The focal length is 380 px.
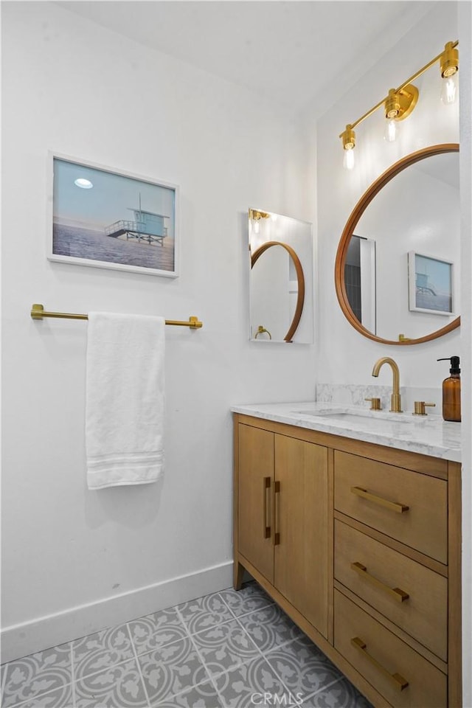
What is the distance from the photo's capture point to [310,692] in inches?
45.4

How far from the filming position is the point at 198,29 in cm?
155

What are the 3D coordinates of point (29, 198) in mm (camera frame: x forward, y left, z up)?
(1361, 747, 565)

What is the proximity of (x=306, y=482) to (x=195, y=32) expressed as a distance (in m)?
1.84

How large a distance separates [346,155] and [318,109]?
45 cm

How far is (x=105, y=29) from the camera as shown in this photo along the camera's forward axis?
1.53 meters

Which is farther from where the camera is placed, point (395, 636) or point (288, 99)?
point (288, 99)

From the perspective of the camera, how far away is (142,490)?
60.6 inches

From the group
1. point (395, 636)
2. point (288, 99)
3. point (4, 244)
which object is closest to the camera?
point (395, 636)

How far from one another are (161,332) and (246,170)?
954mm

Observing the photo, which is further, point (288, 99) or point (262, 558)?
point (288, 99)

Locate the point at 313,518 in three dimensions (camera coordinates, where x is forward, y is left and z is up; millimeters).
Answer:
(1221, -250, -533)

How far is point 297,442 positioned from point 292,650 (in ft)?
2.42

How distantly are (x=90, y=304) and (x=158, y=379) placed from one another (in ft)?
1.29

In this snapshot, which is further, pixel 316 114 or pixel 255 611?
pixel 316 114

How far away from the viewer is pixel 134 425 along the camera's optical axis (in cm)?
143

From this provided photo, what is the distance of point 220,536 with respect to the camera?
1.72 meters

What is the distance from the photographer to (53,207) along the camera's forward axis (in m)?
1.39

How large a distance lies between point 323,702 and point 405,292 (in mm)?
1430

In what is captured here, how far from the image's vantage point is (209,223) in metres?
1.73

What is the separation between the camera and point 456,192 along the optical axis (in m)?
1.36

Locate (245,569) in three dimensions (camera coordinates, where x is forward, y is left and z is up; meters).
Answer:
(1.68, -0.04, -0.96)

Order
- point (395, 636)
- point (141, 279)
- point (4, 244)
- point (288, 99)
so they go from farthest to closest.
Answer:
point (288, 99) → point (141, 279) → point (4, 244) → point (395, 636)
